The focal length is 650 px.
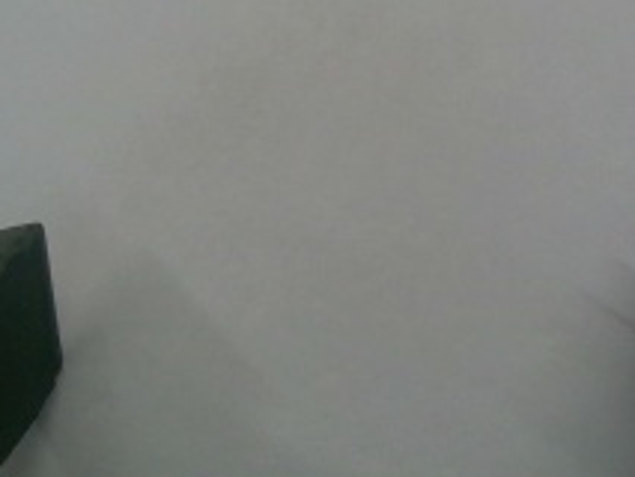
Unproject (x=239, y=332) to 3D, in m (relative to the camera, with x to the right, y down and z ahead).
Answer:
(-0.012, 0.014, 0.101)

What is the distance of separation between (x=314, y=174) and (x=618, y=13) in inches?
2.78

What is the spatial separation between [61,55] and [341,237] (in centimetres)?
6.5

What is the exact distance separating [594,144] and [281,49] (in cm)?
5.9

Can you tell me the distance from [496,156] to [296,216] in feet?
0.120

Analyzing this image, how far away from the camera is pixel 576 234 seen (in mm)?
107

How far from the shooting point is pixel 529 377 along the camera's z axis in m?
0.098

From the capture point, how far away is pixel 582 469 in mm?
93

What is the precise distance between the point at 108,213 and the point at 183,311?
0.072 feet

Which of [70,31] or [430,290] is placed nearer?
[430,290]

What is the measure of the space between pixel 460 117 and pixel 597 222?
0.096ft

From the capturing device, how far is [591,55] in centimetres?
12.2

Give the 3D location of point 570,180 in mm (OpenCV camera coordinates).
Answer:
(43, -10, 111)

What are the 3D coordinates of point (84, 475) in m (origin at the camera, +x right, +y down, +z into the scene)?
(-0.033, 0.034, 0.093)

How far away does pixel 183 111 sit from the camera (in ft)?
0.380

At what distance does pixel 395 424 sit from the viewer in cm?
9.6

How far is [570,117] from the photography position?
0.116 meters

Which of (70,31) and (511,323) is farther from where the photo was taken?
(70,31)

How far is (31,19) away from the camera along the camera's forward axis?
0.125 meters

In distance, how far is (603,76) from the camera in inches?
4.71

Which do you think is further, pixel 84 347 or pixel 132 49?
pixel 132 49
